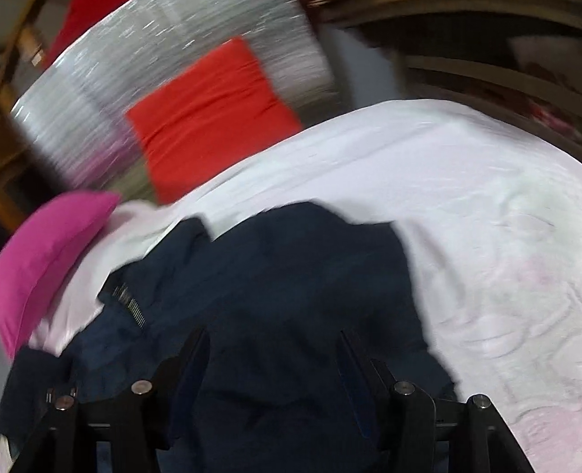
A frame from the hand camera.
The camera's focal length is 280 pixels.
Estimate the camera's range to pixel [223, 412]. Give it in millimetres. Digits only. 139
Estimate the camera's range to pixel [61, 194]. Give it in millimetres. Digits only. 736
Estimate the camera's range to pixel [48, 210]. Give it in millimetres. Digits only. 415
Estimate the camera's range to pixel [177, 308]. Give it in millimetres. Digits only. 248
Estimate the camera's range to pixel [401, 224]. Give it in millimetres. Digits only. 248
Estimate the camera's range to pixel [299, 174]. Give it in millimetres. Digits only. 405
